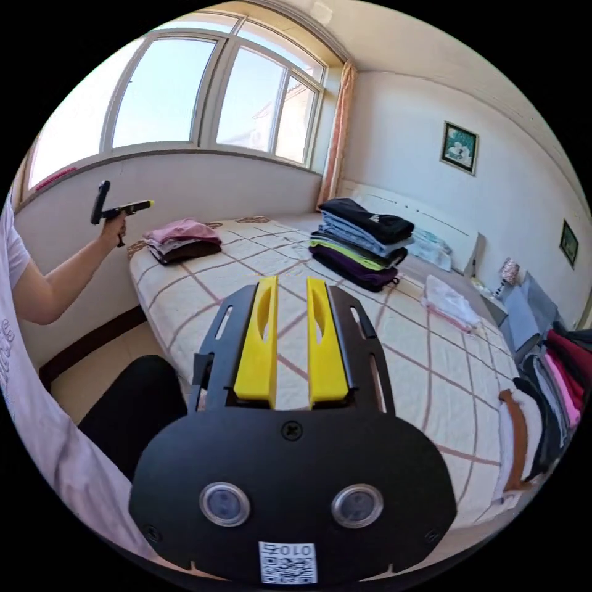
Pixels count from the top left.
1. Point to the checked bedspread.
<426, 370>
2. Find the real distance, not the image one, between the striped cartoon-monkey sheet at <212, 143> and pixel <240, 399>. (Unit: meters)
Not in the image
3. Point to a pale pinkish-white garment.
<449, 304>
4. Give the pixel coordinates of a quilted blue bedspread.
Not in frame
